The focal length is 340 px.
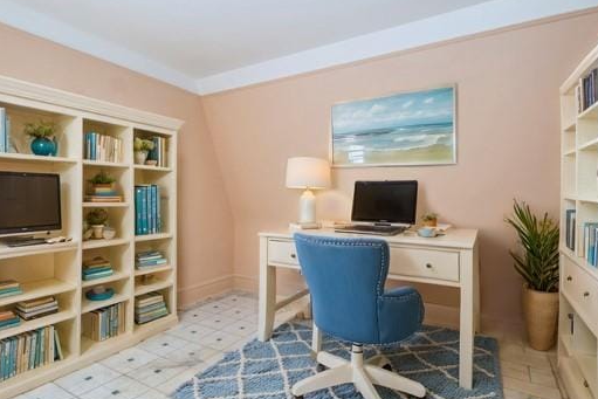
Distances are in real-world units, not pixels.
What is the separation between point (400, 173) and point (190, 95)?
7.09 ft

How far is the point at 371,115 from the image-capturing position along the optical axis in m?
2.81

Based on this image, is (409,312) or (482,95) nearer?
(409,312)

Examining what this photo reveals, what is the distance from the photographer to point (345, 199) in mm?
3092

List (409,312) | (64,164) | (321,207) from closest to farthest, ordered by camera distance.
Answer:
(409,312) → (64,164) → (321,207)

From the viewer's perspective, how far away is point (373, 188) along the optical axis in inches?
107

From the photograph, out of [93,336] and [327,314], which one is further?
[93,336]

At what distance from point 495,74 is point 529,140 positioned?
495 millimetres

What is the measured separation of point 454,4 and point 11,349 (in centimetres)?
334

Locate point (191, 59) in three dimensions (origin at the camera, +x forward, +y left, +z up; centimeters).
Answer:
(297, 94, 122)

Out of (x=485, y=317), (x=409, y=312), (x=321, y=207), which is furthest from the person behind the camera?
(x=321, y=207)

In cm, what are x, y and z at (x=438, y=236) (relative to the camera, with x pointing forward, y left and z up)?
(218, -85, -23)

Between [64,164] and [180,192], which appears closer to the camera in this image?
[64,164]

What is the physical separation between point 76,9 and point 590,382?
3.54 m

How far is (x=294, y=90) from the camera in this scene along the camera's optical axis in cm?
302

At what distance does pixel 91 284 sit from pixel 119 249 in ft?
1.10

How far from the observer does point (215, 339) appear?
98.5 inches

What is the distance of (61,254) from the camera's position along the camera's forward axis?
2182 millimetres

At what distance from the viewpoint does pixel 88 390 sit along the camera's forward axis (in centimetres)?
183

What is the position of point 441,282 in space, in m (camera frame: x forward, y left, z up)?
(1.94, -0.78, -0.46)

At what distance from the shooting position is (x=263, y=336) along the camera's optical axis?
246 centimetres

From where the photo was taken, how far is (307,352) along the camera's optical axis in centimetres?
227

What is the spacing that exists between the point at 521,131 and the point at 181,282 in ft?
9.98
